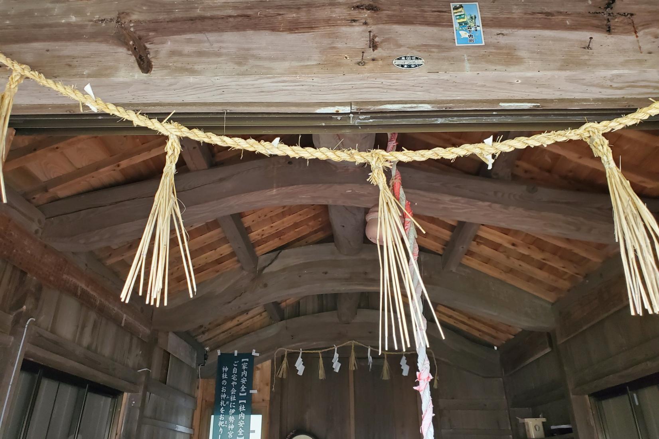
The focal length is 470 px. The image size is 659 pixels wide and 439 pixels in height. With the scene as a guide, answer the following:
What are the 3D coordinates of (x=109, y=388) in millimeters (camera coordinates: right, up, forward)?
(-1672, -1285, 3555)

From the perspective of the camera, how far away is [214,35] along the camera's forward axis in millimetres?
1355

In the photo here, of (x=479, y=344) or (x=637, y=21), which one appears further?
(x=479, y=344)

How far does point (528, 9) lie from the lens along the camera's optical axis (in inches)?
54.5

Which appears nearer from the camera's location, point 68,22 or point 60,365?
point 68,22

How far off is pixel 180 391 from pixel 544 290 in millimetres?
3625

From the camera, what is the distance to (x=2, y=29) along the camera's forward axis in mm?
1351

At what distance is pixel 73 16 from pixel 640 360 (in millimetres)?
3420

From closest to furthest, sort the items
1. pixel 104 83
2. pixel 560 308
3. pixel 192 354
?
pixel 104 83, pixel 560 308, pixel 192 354

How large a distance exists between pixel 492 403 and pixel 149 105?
5.32 metres

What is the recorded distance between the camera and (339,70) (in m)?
1.32

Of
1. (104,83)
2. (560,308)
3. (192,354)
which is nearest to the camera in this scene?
(104,83)

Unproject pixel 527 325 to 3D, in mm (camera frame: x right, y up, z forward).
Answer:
(1681, -901, 3963)

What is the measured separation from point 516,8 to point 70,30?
131 cm

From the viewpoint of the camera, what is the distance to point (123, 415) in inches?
143

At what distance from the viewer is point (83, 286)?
3.08 metres

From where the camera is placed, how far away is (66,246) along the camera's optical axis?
9.02 ft

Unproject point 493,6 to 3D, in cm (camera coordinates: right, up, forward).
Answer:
(49, 63, 138)

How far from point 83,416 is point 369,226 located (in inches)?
92.8

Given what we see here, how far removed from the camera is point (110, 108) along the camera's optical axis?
1.23 m

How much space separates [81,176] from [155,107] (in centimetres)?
165

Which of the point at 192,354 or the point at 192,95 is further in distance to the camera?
the point at 192,354

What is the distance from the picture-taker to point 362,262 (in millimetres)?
4074
